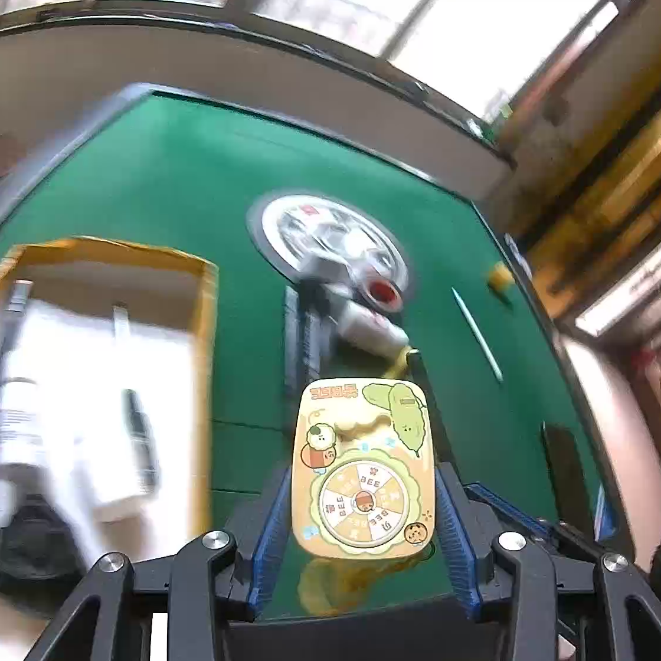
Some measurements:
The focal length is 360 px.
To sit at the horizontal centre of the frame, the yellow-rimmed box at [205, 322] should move right.
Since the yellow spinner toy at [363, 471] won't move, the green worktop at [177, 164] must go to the right in the image to meet it.
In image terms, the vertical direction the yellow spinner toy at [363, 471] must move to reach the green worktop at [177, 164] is up.
